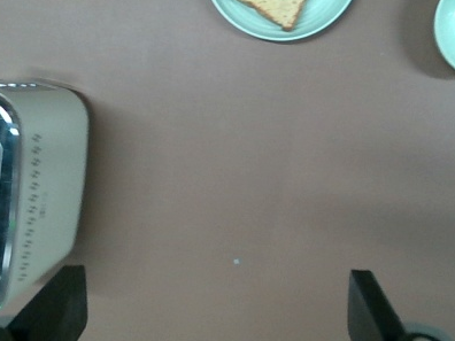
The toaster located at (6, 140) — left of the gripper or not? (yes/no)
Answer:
Yes.
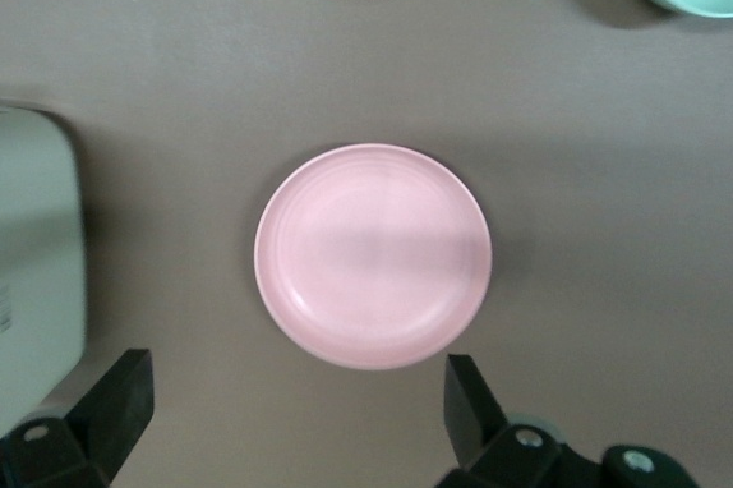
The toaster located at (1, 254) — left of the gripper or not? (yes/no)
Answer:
Yes.
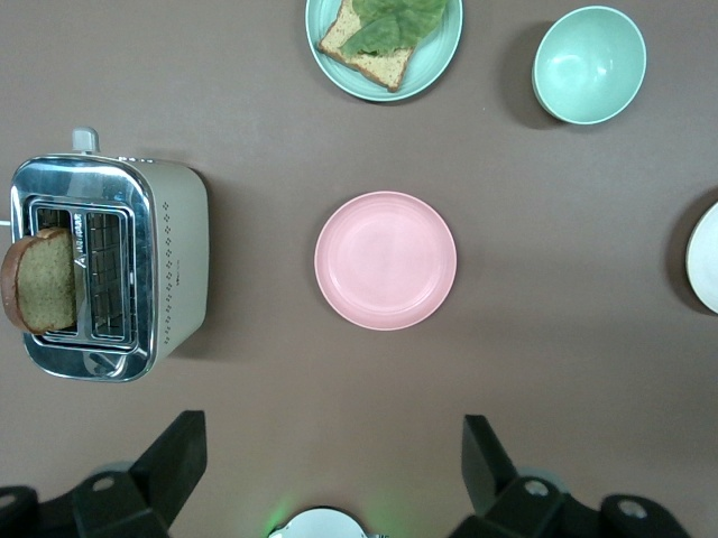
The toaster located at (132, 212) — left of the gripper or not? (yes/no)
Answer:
Yes.
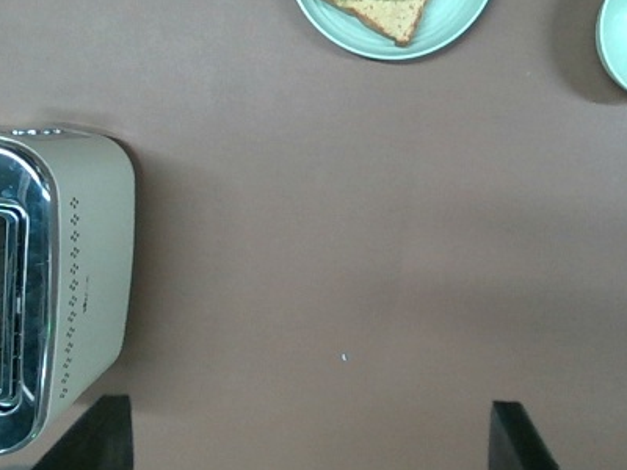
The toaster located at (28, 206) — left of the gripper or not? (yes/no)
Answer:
Yes.
